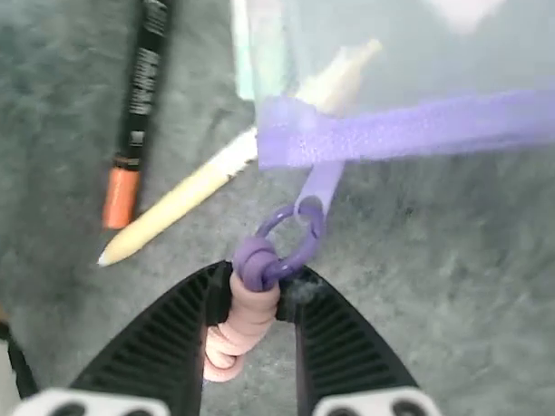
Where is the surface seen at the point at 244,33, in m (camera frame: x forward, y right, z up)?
(0.148, -0.012, 0.063)

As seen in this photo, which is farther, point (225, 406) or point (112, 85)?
point (225, 406)

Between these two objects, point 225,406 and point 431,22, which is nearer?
point 431,22

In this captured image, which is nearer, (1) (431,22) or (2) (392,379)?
(2) (392,379)

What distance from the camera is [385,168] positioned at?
0.553 feet

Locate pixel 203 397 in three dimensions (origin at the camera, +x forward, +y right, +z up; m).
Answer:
(0.195, -0.035, -0.090)

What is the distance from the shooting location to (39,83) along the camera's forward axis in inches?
6.80

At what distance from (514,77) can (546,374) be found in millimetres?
128

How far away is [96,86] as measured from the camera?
0.171 meters

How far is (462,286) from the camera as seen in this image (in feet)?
0.574

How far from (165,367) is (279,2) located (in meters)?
0.136

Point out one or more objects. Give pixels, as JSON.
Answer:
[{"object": "purple ring", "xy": [290, 236]}, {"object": "pink zipper pull cord", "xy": [244, 324]}]

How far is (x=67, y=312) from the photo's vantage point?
19.2 cm

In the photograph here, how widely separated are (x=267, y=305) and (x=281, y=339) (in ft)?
0.252

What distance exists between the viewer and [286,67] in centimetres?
16.3

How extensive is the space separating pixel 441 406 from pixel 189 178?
5.93 inches

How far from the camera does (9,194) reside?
0.602 ft

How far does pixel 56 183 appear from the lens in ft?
0.593
